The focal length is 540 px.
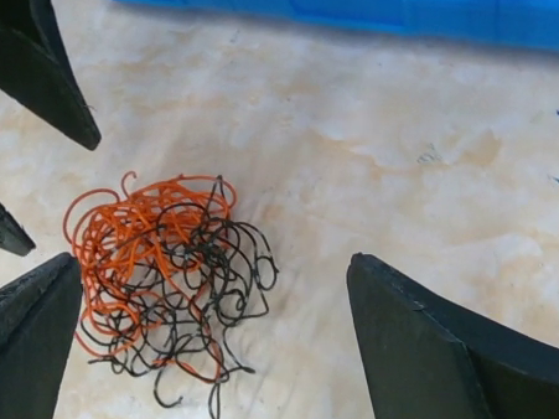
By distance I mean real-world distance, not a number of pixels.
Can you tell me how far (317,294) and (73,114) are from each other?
0.155 metres

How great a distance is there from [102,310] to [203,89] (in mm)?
153

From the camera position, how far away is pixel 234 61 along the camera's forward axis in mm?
346

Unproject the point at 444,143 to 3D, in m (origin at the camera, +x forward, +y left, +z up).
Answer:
(0.280, -0.083, 0.034)

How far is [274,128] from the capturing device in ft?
1.044

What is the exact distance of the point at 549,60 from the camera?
275mm

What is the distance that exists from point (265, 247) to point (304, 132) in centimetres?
7.0

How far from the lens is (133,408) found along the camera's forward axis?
0.289 meters

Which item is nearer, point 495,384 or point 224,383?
point 495,384

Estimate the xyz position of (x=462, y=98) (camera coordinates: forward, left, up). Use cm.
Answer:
(28.4, -9.4, 5.8)

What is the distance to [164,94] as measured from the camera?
358 millimetres

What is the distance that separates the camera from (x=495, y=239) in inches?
10.09

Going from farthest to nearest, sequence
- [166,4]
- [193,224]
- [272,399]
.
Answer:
[166,4] > [193,224] > [272,399]

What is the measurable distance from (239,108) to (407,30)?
10.9cm

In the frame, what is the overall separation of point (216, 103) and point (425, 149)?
0.440 ft

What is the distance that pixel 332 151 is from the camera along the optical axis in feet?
0.984

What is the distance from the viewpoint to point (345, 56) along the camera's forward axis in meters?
0.318

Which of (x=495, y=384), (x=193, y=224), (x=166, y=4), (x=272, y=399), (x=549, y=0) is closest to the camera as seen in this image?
(x=495, y=384)

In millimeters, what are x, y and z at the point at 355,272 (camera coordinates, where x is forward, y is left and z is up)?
(147, -20, -17)

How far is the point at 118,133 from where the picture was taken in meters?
0.362

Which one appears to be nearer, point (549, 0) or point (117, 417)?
point (549, 0)

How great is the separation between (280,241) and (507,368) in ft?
0.724
